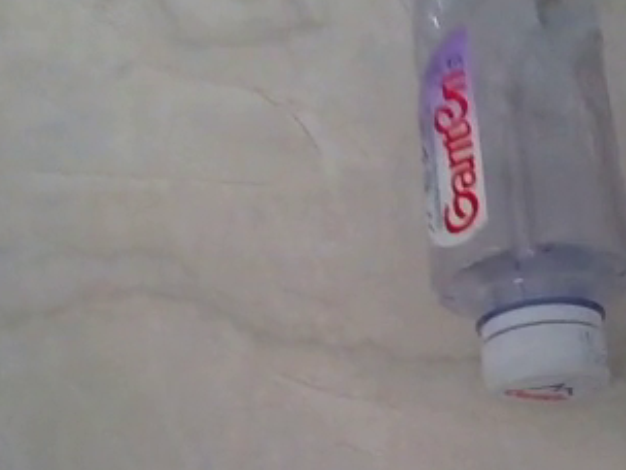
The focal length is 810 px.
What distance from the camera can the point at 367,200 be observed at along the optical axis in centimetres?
27.4

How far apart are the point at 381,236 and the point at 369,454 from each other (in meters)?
0.072

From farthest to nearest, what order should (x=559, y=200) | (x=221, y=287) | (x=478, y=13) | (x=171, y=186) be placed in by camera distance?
1. (x=171, y=186)
2. (x=221, y=287)
3. (x=478, y=13)
4. (x=559, y=200)

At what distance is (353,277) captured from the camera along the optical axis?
0.865ft

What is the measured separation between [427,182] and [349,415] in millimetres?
76

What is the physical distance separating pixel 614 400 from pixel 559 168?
0.229ft

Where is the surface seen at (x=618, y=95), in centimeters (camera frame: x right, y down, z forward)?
(9.9, -4.5, 25.8)

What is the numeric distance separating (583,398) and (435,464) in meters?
0.047

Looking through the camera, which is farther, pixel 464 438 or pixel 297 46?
pixel 297 46

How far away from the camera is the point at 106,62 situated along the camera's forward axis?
344mm

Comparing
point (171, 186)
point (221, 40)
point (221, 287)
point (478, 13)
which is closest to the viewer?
point (478, 13)

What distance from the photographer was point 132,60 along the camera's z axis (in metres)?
0.339

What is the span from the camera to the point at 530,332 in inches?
7.59

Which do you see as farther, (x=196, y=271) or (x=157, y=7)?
(x=157, y=7)

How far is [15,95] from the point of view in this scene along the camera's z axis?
1.162 ft

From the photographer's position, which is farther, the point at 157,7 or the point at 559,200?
the point at 157,7

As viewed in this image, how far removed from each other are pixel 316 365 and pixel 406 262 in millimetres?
44

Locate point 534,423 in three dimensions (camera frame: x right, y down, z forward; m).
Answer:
(0.063, 0.054, 0.223)

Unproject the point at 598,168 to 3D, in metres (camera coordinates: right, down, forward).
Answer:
(0.073, -0.017, 0.203)

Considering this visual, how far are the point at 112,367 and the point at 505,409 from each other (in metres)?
0.135

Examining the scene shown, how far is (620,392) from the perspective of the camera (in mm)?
218

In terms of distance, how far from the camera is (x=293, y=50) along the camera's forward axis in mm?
313

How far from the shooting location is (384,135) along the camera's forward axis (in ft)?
0.928
